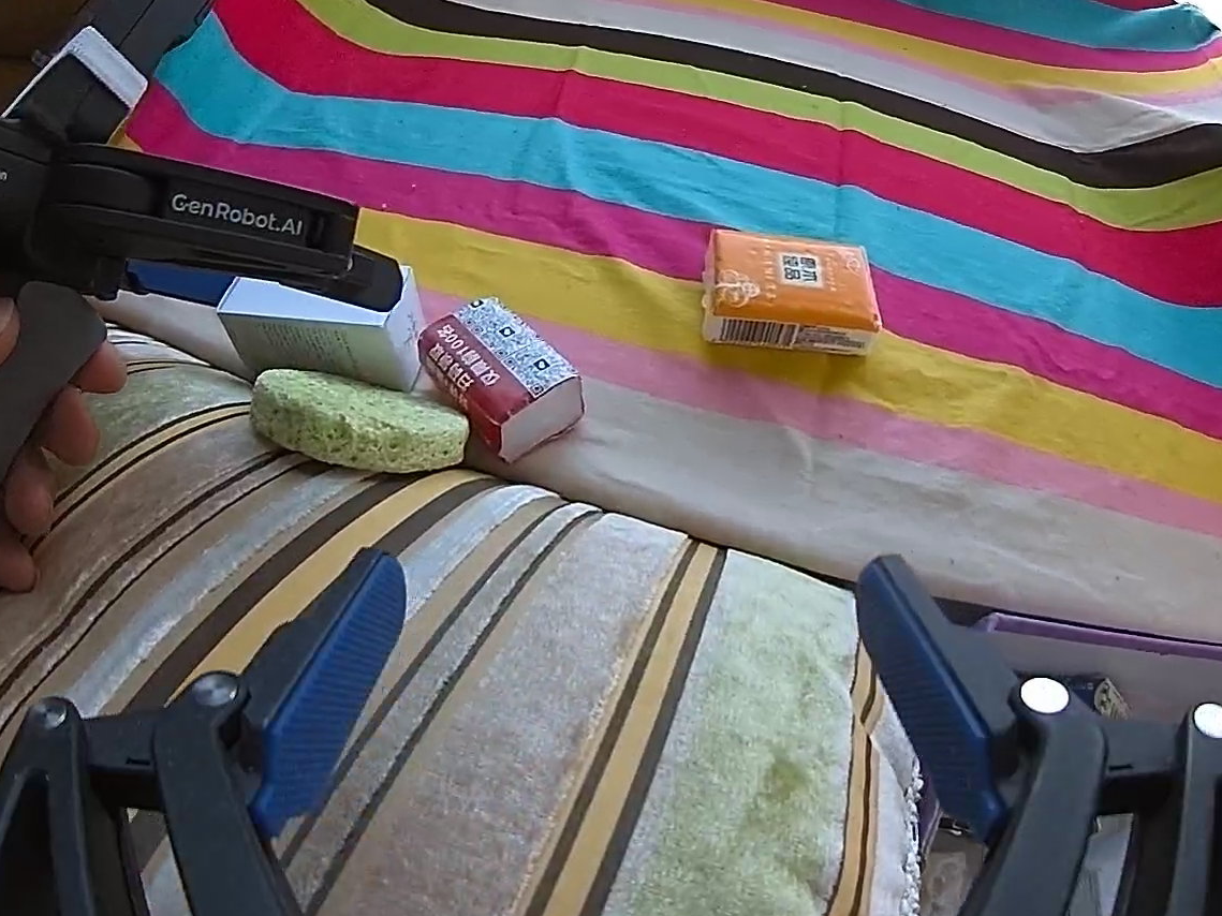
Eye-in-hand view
**Of the round green sponge and the orange pack seen at (774, 291), how many sit further left in the photo than the orange pack seen at (774, 291): one or none?
(1) none
(2) one**
(2)

**Keeping the orange pack seen at (774, 291) visible while masking the round green sponge, from which side of the image should a card slide in: right or left?
(1) left
(2) right**
(1)

**A robot reported the round green sponge as the less distant object compared with the orange pack seen at (774, 291). Was that report accurate?
(1) yes
(2) no**
(1)

